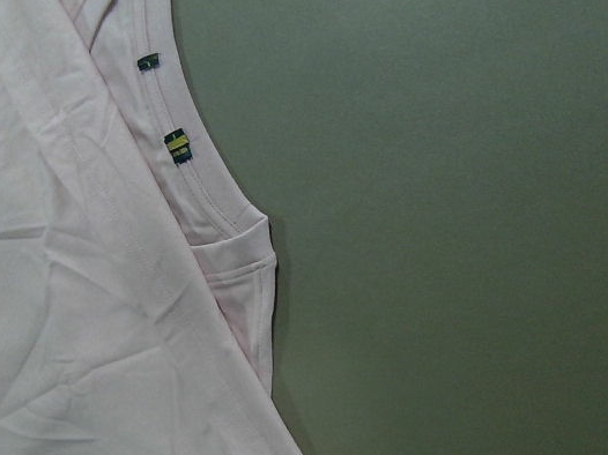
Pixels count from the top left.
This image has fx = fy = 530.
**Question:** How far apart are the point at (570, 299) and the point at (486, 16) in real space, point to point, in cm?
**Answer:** 13.3 cm

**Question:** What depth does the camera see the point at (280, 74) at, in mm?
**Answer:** 275 mm

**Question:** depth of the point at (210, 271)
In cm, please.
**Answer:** 28.6 cm

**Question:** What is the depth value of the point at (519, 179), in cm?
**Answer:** 24.4 cm

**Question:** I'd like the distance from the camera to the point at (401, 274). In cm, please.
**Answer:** 25.8 cm

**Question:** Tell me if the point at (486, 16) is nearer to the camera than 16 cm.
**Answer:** No

